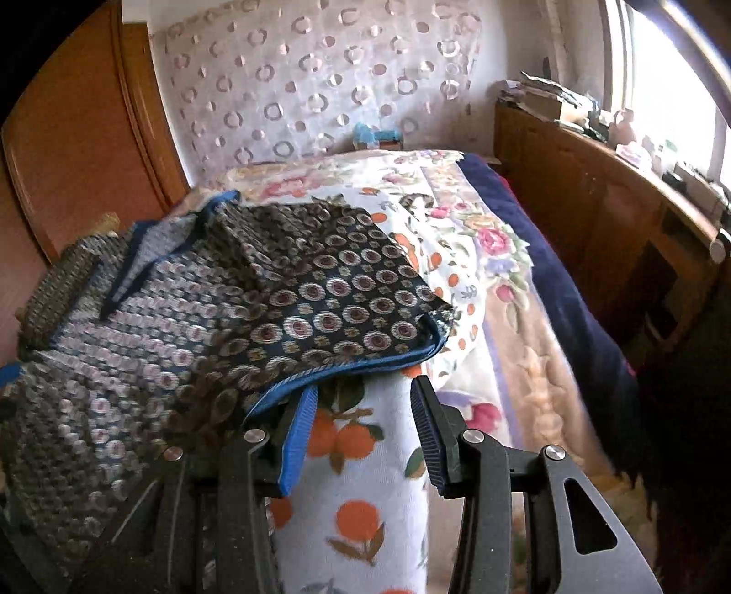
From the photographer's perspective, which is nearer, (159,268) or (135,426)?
(135,426)

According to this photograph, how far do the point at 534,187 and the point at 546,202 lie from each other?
14.1cm

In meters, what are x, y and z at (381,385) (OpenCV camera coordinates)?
(0.010, 0.045, 0.171)

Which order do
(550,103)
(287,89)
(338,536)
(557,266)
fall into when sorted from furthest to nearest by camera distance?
(287,89) → (550,103) → (557,266) → (338,536)

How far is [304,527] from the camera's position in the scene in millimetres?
114

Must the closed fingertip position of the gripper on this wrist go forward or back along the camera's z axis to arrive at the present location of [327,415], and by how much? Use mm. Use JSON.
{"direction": "forward", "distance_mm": 33}

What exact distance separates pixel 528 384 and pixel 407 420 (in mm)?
374

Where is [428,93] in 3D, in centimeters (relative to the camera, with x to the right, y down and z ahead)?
(42.3, -144.8, 142.8)

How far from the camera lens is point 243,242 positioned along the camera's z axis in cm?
26.9

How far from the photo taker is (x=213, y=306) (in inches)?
9.30

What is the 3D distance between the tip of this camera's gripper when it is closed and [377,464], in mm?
46

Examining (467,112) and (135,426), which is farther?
(467,112)

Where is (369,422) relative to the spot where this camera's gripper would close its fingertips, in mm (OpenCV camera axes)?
(2, 26, 26)

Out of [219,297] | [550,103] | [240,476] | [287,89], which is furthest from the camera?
[287,89]

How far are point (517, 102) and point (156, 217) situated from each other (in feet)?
6.85

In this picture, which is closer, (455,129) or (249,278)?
(249,278)

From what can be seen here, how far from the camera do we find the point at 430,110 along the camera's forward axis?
4.999ft

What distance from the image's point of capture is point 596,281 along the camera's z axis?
3.000 ft

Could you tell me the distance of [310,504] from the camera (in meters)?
0.12

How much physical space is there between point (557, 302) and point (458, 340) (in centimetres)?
29.4

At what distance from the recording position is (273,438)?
0.08m

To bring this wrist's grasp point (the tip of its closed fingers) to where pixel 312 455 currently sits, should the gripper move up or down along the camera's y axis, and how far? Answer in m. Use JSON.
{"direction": "down", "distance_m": 0.044}

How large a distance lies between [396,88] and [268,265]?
1872 mm

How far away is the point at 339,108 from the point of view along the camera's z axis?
1.55 metres

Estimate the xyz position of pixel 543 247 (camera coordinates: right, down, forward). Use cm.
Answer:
(49.6, -18.1, 66.0)

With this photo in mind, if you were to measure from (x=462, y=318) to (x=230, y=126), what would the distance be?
208.7 cm

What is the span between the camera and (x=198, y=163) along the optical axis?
1.74m
